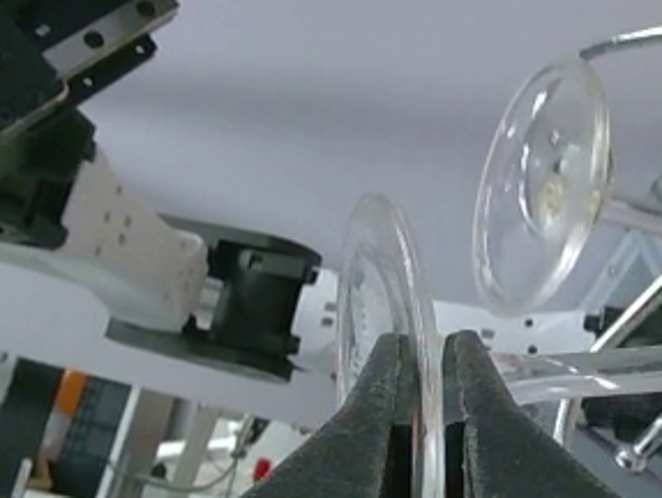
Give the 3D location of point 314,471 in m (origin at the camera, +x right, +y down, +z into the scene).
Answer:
(-0.001, 0.022, 0.088)

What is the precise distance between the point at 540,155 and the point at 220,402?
3.414 ft

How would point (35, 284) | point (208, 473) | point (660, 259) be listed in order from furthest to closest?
point (208, 473), point (35, 284), point (660, 259)

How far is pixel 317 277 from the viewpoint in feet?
2.022

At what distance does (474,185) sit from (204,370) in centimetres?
48.4

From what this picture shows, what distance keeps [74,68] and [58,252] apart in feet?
0.652

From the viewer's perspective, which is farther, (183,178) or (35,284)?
(35,284)

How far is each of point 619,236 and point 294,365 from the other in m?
0.396

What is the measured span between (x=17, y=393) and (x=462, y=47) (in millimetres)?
826

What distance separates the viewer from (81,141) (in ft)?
1.451

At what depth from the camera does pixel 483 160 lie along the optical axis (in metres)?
0.852

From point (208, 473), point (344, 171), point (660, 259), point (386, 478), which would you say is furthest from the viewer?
point (208, 473)

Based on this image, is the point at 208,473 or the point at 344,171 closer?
the point at 344,171

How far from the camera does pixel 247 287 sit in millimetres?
606

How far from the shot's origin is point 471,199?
0.887m

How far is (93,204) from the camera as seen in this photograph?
46.5cm

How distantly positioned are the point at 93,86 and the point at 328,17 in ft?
1.675

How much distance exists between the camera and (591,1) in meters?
0.727

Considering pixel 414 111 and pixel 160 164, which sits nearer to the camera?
pixel 414 111

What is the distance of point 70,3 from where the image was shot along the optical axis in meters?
0.286

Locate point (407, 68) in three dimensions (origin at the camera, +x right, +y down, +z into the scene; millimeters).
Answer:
(68, -158, 792)

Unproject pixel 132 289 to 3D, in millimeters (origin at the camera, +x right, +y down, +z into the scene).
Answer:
(-112, 23, 536)

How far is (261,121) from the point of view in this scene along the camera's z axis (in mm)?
849
